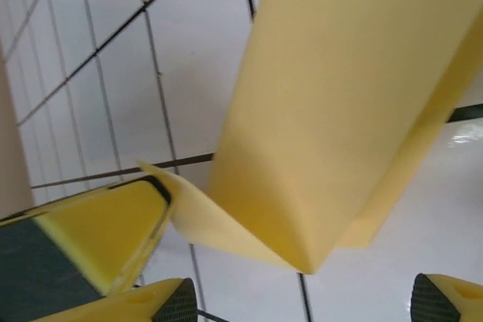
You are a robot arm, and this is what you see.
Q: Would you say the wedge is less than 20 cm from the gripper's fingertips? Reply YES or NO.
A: YES
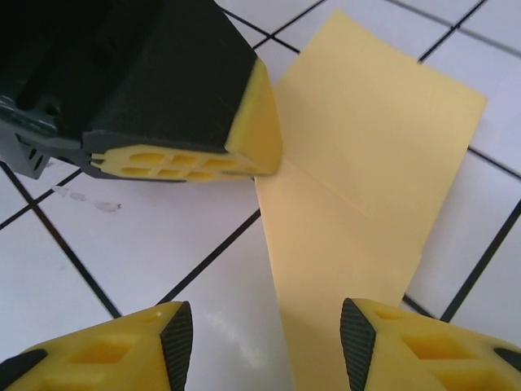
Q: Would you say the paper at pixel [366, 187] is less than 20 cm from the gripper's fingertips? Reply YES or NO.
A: YES
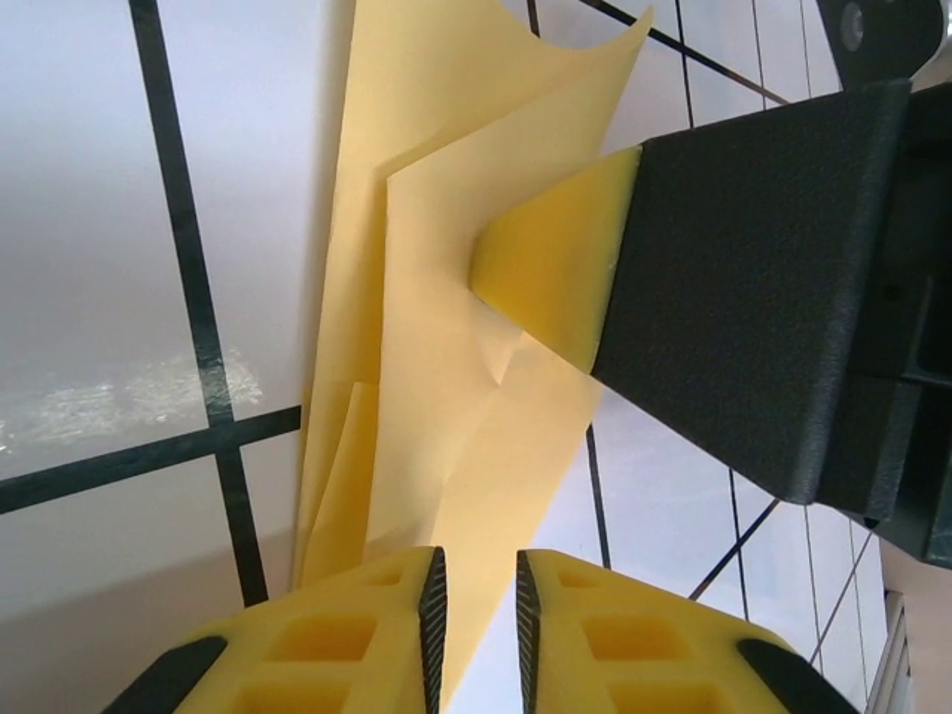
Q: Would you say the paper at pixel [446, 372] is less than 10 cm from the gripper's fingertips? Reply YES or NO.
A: YES
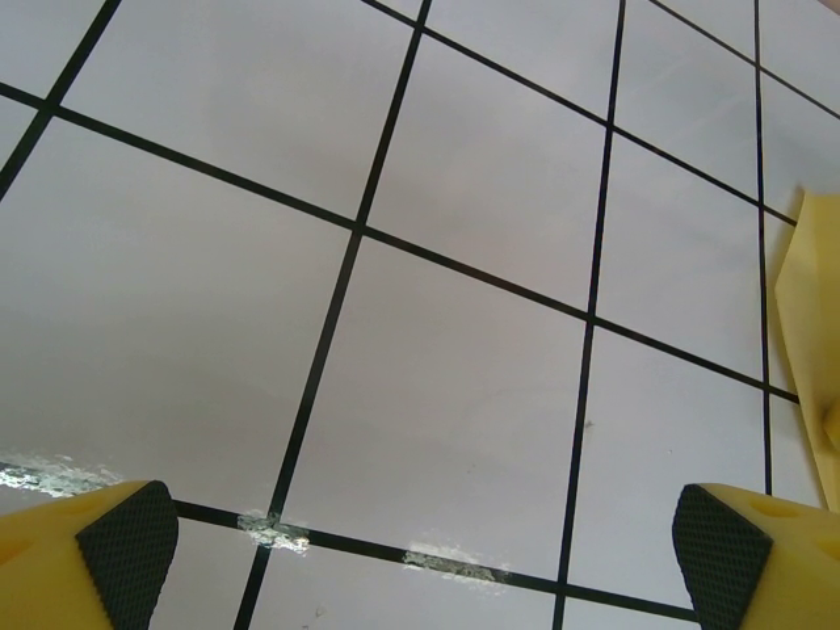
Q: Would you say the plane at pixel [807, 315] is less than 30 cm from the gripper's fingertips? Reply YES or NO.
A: YES
